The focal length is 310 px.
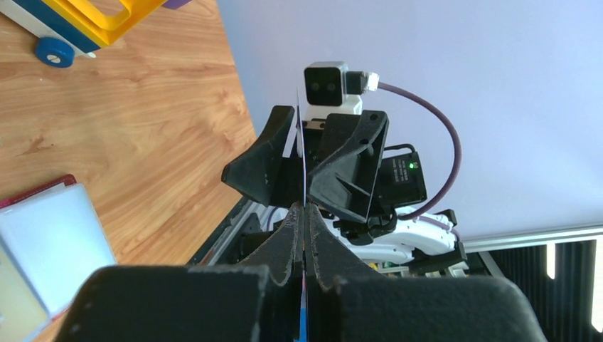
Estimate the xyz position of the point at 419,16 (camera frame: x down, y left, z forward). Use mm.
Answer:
(-338, -243, 657)

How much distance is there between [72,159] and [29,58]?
0.306 feet

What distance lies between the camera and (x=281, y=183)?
0.964 ft

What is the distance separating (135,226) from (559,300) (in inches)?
172.42

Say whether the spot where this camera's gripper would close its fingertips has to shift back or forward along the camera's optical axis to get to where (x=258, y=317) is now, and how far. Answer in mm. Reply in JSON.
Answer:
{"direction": "back", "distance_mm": 119}

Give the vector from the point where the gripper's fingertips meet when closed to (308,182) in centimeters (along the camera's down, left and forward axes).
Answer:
(-1.2, -0.2, 4.4)

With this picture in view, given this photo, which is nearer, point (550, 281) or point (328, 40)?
point (328, 40)

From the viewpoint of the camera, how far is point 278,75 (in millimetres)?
741

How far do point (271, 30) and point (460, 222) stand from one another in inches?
26.61

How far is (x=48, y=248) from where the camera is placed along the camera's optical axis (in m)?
0.244

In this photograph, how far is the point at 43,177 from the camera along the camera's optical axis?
0.862 feet

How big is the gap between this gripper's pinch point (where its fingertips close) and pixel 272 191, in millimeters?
147

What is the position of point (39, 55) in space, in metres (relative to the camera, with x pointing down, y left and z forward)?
(-0.105, 0.239, 0.272)

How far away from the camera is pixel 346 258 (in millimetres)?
83

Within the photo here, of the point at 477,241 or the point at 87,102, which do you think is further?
the point at 477,241

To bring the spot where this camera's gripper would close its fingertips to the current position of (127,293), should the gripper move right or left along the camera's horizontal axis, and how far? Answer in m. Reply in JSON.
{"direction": "left", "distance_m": 0.017}

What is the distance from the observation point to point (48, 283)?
9.56 inches

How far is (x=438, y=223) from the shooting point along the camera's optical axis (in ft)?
1.663

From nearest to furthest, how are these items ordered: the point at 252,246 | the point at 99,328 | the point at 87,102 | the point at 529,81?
the point at 99,328 → the point at 87,102 → the point at 252,246 → the point at 529,81

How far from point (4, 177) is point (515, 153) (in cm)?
88.5

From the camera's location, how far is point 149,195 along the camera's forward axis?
0.381m

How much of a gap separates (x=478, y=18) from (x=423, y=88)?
0.173 metres

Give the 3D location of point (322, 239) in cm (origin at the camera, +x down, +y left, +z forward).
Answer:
(2.1, -0.5, 9.8)

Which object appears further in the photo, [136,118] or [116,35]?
[136,118]

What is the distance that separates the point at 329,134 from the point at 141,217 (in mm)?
245

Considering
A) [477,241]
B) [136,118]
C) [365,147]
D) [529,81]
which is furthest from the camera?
[477,241]

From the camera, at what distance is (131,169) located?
359 millimetres
